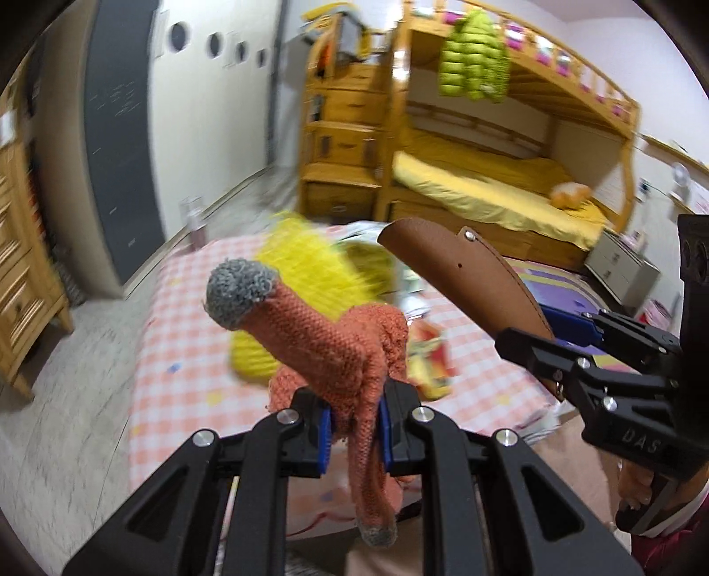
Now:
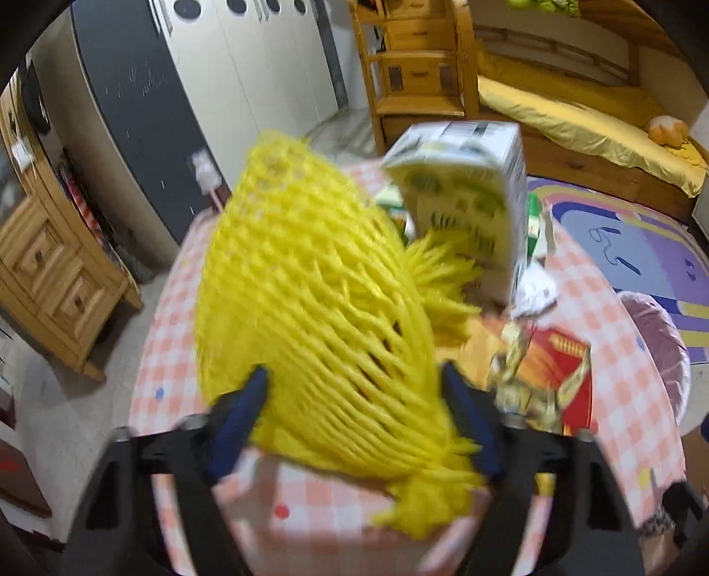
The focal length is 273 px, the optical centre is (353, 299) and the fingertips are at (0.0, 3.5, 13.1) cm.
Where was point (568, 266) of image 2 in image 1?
[434, 297]
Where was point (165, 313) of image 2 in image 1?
[166, 314]
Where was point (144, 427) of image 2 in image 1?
[160, 394]
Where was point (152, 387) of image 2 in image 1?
[165, 364]
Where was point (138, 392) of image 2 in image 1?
[147, 370]
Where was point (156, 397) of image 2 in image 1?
[170, 371]
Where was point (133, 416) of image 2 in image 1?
[144, 388]
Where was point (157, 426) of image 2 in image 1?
[175, 390]
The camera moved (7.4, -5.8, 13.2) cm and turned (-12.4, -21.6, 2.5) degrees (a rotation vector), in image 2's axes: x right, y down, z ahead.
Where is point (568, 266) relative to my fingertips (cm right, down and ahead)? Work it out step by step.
Same point in image 1: (434, 297)
Lens distortion: too large to triangulate
Estimated depth: about 17.5 cm
Right of the camera: about 18.0 cm
Down from the camera: about -2.8 cm
Offset = (right, down, depth) - fingertips = (18.0, -2.8, 17.5) - (0.0, 3.5, 13.1) = (18.0, -6.3, 4.4) cm
Is that point where the fingertips would close? no
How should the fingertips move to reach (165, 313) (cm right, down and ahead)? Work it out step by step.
Same point in image 1: (166, 314)
Lens distortion: large, but it mostly cancels out here
Corrected for the turn = (166, 314) rotated by (12.4, 21.6, -2.5) degrees = (290, 261)
Parallax in x = 290 - 165 = 125 px
Pixels from centre = 290 - 353 = -63 px
Depth = (focal length * move right - pixels from centre * move ahead) / parallax = (273 * 7.4 - (-63) * 13.2) / 125 = (2020.2 - (-831.6)) / 125 = 2851.8 / 125 = 22.8 cm
Right of the camera: about -19.0 cm
Down from the camera: about 1.4 cm
Offset = (right, down, depth) - fingertips = (-19.0, 1.4, 22.8) - (0.0, 3.5, 13.1) = (-19.0, -2.1, 9.7) cm
Is that point where the fingertips would close? no
